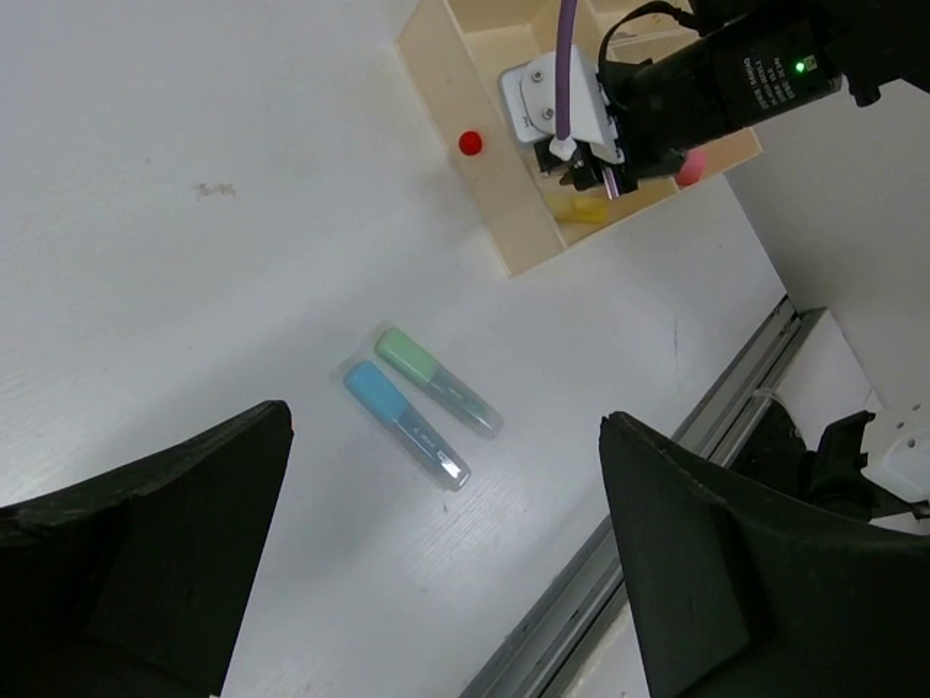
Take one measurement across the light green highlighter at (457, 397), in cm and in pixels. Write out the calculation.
Physical size ≈ 12.0 cm
Opposite edges: (381, 337), (500, 430)
Apparent size = √((500 − 381)² + (430 − 337)²) = 151 px
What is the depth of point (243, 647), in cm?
33.7
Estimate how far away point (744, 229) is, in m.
0.70
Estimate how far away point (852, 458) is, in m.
0.49
